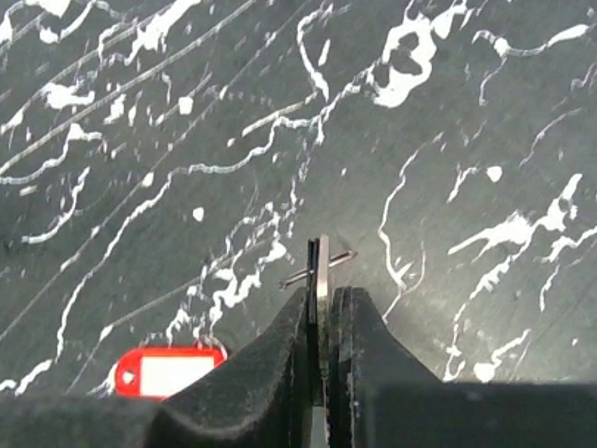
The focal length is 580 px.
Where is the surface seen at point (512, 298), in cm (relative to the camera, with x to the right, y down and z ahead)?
(8.7, 3.0, 22.7)

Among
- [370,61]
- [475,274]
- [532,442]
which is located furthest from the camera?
[370,61]

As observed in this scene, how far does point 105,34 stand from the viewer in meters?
0.267

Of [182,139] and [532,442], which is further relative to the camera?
[182,139]

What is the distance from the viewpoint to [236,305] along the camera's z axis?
0.787ft

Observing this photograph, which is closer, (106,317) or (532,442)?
(532,442)

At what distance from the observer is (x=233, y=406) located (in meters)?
0.074

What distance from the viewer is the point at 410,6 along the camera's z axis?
254mm

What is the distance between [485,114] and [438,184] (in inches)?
1.47

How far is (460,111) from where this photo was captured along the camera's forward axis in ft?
0.797

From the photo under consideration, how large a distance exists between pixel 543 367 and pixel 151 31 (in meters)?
0.220

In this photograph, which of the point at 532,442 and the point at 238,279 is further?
the point at 238,279

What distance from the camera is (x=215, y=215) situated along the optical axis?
0.247 metres

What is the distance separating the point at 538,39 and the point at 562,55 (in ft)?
0.041

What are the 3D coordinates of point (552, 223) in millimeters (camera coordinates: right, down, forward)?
(105, 0, 231)

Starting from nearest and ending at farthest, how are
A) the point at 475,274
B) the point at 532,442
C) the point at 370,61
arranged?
the point at 532,442, the point at 475,274, the point at 370,61

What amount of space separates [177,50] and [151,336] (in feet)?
0.406

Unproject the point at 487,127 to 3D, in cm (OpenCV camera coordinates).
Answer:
(8.0, -4.1, 24.1)

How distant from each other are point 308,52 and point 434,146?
0.226 feet

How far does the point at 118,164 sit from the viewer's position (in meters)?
0.256

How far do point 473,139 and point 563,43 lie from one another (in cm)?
6.0

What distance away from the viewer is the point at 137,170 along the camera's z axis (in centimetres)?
25.5

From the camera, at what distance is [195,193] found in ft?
0.820
